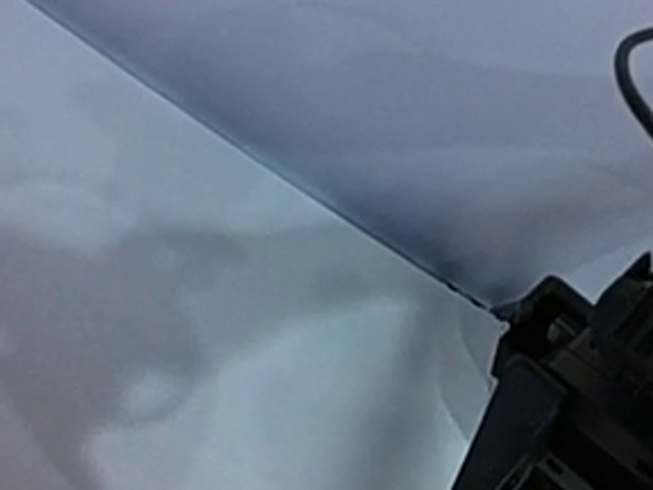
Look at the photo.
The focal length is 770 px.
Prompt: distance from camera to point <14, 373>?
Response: 480 mm

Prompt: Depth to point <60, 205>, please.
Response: 584 mm

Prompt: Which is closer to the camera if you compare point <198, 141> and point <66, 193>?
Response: Point <66, 193>

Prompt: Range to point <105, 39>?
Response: 762 mm

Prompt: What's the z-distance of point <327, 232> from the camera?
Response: 717 mm

